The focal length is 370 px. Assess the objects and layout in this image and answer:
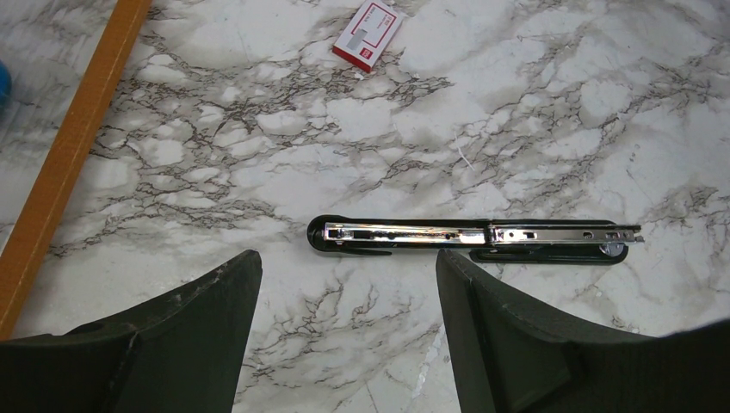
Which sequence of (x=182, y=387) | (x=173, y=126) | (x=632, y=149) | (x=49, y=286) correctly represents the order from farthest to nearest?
1. (x=632, y=149)
2. (x=173, y=126)
3. (x=49, y=286)
4. (x=182, y=387)

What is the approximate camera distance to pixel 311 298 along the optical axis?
0.28 meters

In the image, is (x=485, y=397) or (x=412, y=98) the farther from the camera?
(x=412, y=98)

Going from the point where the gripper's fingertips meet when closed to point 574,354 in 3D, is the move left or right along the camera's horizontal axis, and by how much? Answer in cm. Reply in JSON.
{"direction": "right", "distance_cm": 3.8}

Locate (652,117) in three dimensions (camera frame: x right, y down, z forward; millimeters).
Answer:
(308, -101, 399)

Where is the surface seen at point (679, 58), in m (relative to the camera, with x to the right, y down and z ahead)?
(0.365, -0.179, 0.432)

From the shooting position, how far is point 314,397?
0.860 feet

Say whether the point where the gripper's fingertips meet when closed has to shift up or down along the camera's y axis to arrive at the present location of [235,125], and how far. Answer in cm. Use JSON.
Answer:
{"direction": "up", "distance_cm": 8.8}

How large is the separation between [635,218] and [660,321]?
0.315ft

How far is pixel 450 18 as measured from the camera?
0.38 metres

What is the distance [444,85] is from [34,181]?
0.34 meters

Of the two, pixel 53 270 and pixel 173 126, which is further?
pixel 173 126

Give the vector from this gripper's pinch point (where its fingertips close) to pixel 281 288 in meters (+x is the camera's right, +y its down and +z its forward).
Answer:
(-0.057, 0.039, 0.127)

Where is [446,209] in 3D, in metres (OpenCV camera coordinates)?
(0.067, -0.001, 0.320)

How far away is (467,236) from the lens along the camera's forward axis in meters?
0.29

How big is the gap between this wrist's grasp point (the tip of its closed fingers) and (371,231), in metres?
0.12

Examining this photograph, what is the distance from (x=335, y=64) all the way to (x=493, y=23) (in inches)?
7.10

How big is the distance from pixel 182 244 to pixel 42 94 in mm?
153

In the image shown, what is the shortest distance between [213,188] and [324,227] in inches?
3.67

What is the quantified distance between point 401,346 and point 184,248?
17.6cm

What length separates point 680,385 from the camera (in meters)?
0.04

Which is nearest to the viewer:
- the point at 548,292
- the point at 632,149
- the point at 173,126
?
the point at 173,126

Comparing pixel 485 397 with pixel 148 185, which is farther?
pixel 148 185

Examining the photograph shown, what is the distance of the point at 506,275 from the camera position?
31.6 cm

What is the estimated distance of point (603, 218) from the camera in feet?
1.15

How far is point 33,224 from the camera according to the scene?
0.762 ft

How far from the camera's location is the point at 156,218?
0.27 m
